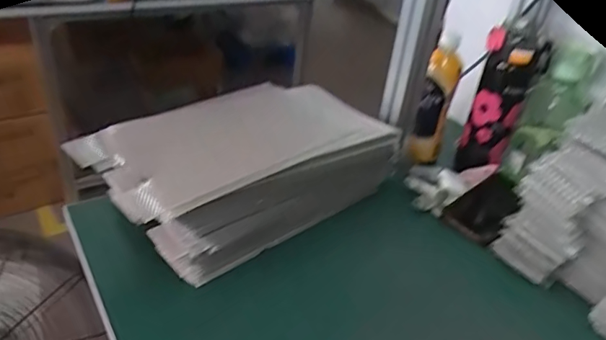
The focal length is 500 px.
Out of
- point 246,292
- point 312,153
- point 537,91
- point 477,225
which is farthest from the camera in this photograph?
point 477,225

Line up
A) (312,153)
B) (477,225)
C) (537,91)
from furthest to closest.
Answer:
(477,225) → (537,91) → (312,153)

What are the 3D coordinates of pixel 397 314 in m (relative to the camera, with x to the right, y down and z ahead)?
(0.119, 0.183, 0.626)

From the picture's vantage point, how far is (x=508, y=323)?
634mm

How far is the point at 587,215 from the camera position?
1.832 ft

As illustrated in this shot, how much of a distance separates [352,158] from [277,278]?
0.189 meters

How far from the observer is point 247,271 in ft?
1.971

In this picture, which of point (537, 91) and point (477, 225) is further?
point (477, 225)

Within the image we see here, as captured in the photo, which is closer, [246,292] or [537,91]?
[246,292]

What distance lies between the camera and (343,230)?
0.678 m

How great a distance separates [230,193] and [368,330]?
0.244 m

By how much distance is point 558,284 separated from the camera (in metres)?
0.626

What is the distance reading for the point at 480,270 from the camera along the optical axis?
66.9 cm

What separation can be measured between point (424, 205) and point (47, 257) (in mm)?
636

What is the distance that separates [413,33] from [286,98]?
260 mm

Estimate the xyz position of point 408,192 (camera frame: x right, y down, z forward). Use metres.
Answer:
(0.165, 0.036, 0.776)

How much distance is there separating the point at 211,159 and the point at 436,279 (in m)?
0.403

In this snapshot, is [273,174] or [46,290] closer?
[273,174]

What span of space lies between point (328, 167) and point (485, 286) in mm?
262

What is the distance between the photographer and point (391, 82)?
0.753 meters

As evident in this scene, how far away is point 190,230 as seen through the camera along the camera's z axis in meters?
0.543

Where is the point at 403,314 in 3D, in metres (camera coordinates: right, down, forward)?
(0.128, 0.183, 0.628)

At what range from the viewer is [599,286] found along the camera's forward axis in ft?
1.980
